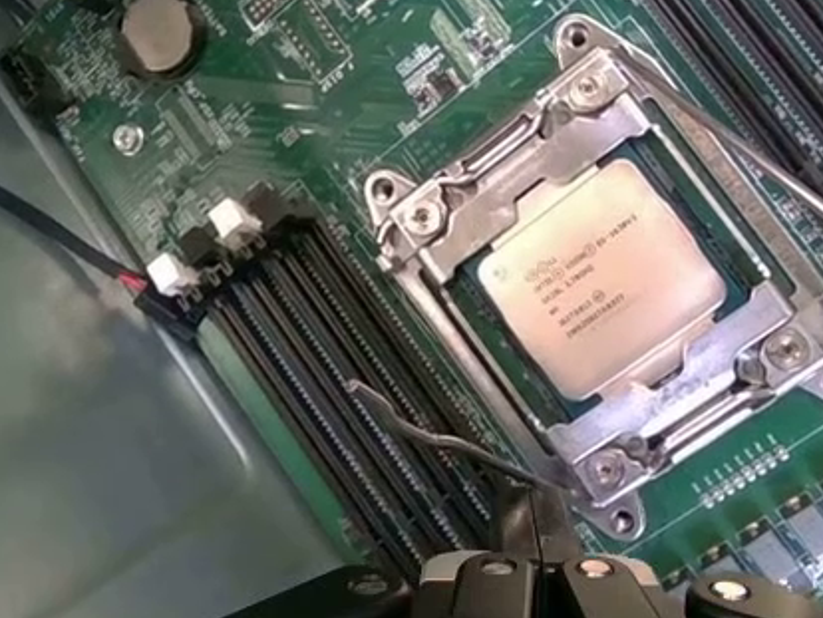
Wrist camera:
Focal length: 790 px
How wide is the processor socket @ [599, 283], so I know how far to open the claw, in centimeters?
Approx. 4.2 cm
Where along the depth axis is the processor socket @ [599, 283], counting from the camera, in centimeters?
Approx. 16.7 cm
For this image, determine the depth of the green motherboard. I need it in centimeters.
Approx. 18.2 cm
